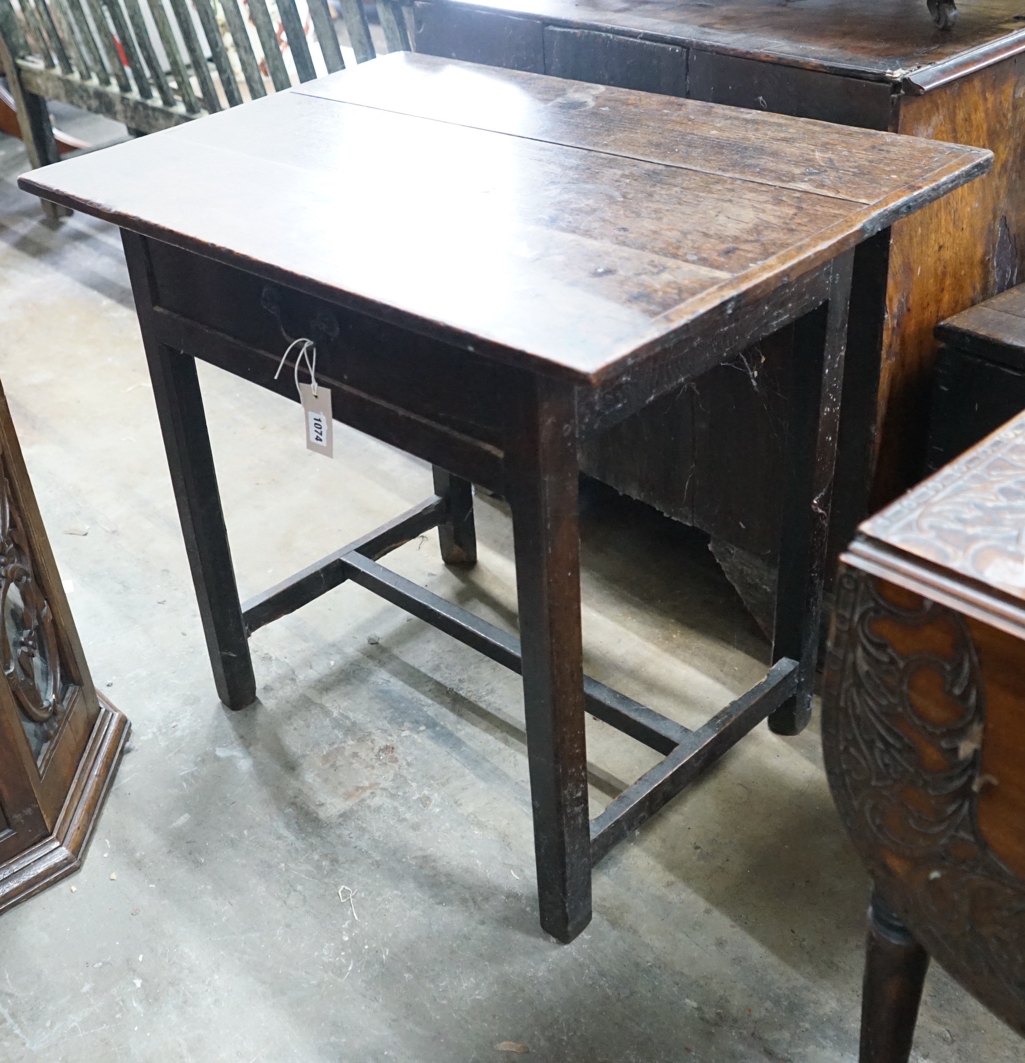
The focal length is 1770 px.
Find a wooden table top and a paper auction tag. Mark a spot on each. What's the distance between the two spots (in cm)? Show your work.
Wooden table top: pixel (511, 201), depth: about 202.1 cm
Paper auction tag: pixel (317, 419), depth: about 206.0 cm
Offset in the image plane: about 33.4 cm
Depth offset = 206.0 - 202.1 = 3.9 cm
Total distance = sqrt(offset in the image plane^2 + depth offset^2) = sqrt(33.4^2 + 3.9^2) = 33.6 cm
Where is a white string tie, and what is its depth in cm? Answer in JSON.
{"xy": [299, 358], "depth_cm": 201.5}
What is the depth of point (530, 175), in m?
2.09
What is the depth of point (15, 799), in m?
2.28
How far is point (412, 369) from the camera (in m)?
1.91
